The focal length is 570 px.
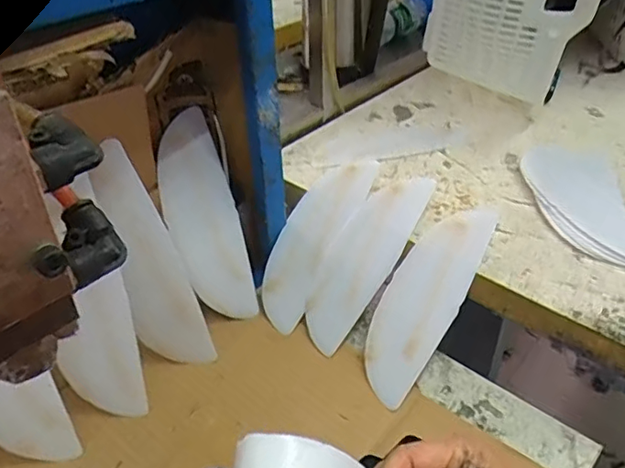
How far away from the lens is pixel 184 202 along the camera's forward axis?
589 mm

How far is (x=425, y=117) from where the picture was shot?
83.3 centimetres

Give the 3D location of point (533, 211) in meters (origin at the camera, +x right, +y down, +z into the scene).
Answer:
(0.247, -0.026, 0.635)

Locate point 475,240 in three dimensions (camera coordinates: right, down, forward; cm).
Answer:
(16.6, 0.7, 58.2)

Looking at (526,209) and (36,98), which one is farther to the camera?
(526,209)

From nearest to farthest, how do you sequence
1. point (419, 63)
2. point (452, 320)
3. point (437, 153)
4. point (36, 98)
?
point (36, 98)
point (452, 320)
point (437, 153)
point (419, 63)

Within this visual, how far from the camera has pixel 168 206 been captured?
1.911 feet

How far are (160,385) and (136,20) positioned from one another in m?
0.351

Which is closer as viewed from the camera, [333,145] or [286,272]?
[286,272]

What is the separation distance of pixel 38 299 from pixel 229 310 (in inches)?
16.79

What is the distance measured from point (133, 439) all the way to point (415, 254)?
1.018 ft

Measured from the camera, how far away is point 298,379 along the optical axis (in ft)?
1.772

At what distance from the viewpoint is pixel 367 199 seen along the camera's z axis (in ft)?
2.136

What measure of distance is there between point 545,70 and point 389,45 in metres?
0.397

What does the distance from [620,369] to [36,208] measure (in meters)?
0.494

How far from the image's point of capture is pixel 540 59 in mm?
765

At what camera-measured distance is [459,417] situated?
0.508m

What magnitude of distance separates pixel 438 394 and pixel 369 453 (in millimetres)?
96

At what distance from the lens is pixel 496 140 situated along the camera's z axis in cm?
76.6

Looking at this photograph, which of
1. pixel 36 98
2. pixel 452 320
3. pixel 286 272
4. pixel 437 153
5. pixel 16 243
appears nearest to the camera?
pixel 16 243

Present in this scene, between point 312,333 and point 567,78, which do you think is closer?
point 312,333

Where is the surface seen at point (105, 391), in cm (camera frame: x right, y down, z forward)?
(-17.9, 13.7, 50.2)

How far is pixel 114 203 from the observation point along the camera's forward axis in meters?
0.508
